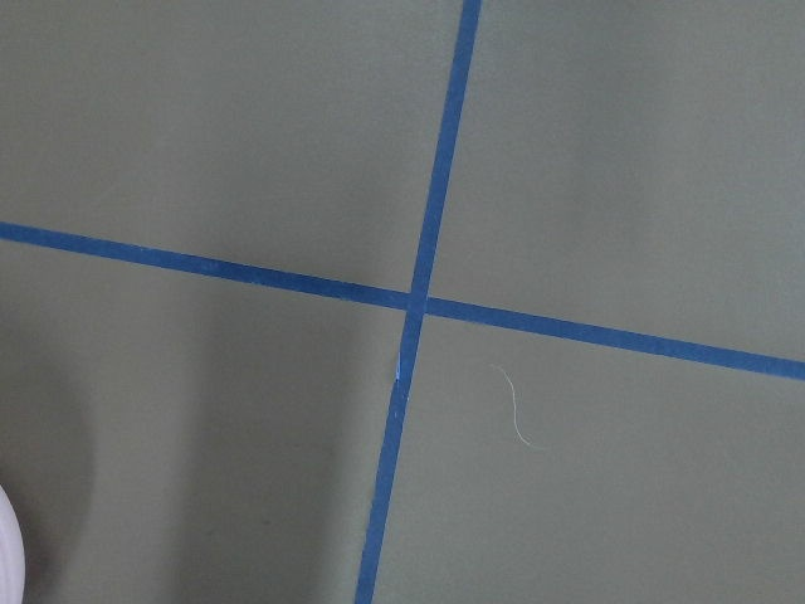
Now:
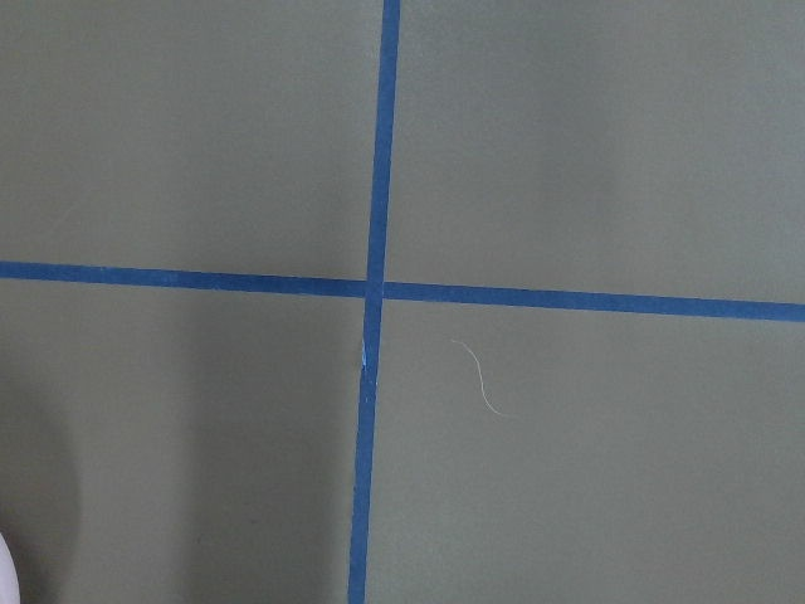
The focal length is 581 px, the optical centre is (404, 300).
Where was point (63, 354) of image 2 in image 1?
[93, 330]
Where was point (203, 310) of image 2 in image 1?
[240, 303]
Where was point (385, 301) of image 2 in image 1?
[426, 316]
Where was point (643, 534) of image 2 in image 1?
[658, 582]
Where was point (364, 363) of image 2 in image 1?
[397, 376]
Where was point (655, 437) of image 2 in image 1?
[683, 487]
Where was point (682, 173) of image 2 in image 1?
[745, 222]
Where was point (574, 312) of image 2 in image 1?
[617, 351]
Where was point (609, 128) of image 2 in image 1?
[676, 168]
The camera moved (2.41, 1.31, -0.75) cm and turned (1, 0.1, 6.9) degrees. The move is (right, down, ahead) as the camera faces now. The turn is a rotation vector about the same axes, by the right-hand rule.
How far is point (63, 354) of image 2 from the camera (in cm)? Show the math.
Match in image 1: (93, 330)
Lens distortion: small
With the camera's turn undone = (93, 330) rotated by (-1, -0.1, -6.9) degrees = (98, 378)
Shift in x = 98 - 63 = 35 px
Pixels from centre = 98 - 404 = -306 px
Depth = (focal length · move right - pixels from centre · move ahead) / shift = (581 · 2.41 - (-306) · (-0.75)) / 35 = (1400.21 - 229.5) / 35 = 1170.71 / 35 = 33.4 cm
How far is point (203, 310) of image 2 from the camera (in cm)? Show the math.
Match in image 1: (240, 303)
Lens distortion: small
With the camera's turn undone = (240, 303) rotated by (-1, -0.1, -6.9) degrees = (241, 333)
Shift in x = 241 - 203 = 38 px
Pixels from centre = 241 - 404 = -163 px
Depth = (focal length · move right - pixels from centre · move ahead) / shift = (581 · 2.41 - (-163) · (-0.75)) / 38 = (1400.21 - 122.25) / 38 = 1277.96 / 38 = 33.6 cm
